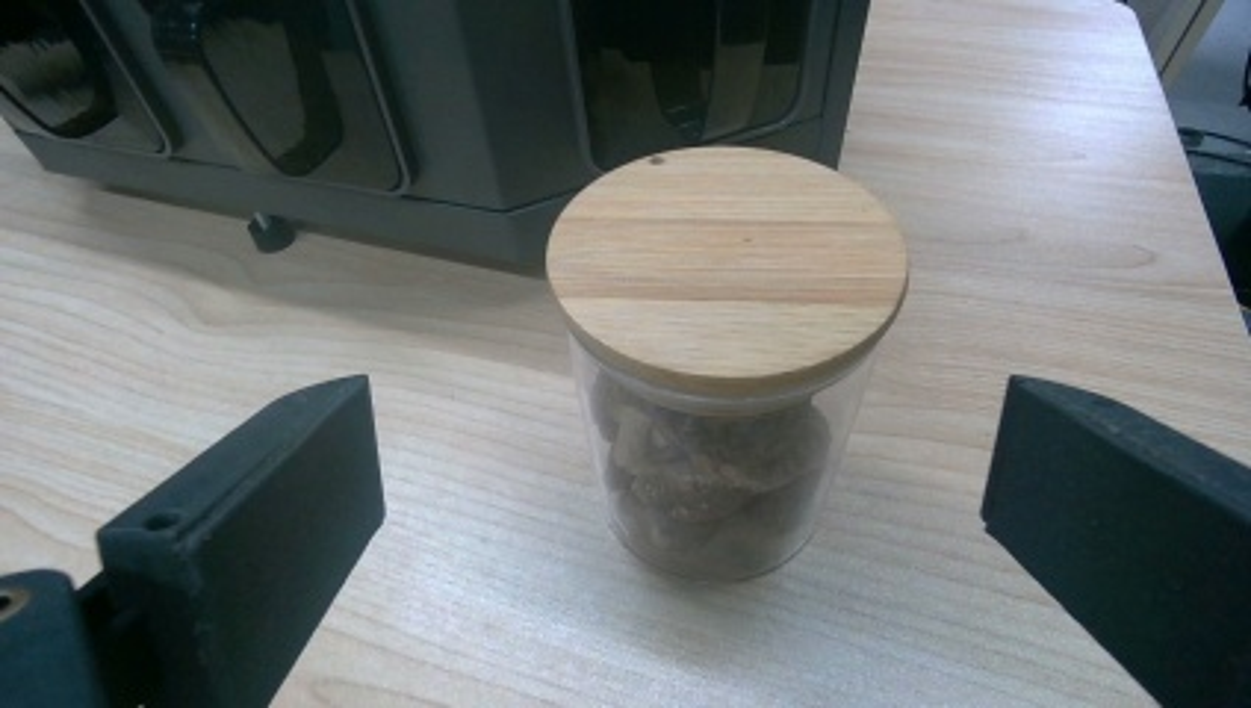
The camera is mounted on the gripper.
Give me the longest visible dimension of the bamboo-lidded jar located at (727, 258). The longest measurement of the bamboo-lidded jar located at (727, 258) is around 94 mm.
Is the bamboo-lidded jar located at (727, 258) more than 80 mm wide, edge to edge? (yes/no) no
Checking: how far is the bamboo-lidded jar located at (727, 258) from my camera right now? The image puts the bamboo-lidded jar located at (727, 258) at a depth of 110 mm.
